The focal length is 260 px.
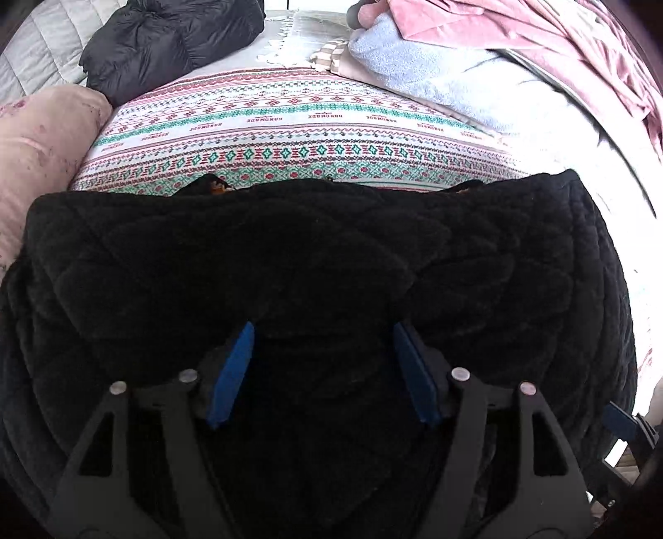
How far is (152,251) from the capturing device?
0.123 m

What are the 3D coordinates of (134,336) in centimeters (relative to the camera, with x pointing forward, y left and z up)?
(10.5, 10.3, -3.8)

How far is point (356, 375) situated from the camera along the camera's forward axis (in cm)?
10.8

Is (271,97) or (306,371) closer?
(306,371)

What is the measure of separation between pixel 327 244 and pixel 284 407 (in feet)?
0.267

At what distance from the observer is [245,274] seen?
0.125 metres

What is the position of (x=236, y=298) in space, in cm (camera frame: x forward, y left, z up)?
(12.0, 4.5, -1.6)

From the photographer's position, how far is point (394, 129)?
0.262m

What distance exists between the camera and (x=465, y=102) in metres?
0.246

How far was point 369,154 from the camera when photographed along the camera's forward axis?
23.7 cm

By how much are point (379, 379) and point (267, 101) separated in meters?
0.319

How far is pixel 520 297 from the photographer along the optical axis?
12.1cm

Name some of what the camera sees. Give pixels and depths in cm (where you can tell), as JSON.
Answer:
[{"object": "patterned bedsheet", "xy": [289, 124], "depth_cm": 24.5}, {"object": "black quilted velvet garment", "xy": [289, 257], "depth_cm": 12.9}, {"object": "pink pillow", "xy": [42, 145]}, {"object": "black puffer jacket", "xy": [174, 37]}, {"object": "pale blue blanket", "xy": [435, 70], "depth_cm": 21.9}]

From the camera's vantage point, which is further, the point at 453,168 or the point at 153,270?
the point at 453,168

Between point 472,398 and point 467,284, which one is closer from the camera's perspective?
point 472,398

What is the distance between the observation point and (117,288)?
11.4 centimetres

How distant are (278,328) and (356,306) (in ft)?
0.127

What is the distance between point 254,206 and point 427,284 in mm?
103
